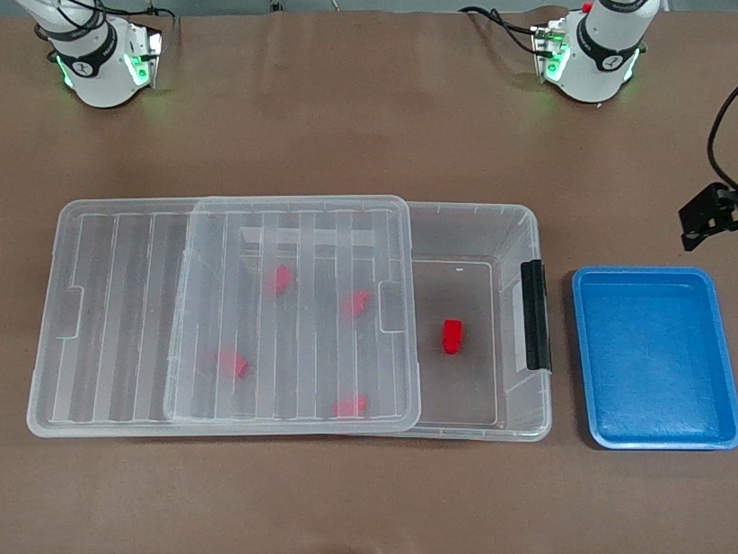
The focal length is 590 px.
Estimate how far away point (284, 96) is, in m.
1.296
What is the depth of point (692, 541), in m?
0.974
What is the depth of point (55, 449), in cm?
104.7
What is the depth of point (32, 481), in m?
1.030
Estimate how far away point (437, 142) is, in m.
1.257
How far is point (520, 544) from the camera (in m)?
0.977
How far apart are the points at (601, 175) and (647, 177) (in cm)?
9.6
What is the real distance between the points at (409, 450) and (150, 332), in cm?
48.2
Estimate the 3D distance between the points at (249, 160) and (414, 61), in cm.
43.5
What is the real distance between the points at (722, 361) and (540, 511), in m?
0.427
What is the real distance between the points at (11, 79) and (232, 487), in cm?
103.6
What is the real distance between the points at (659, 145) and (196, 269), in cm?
98.9
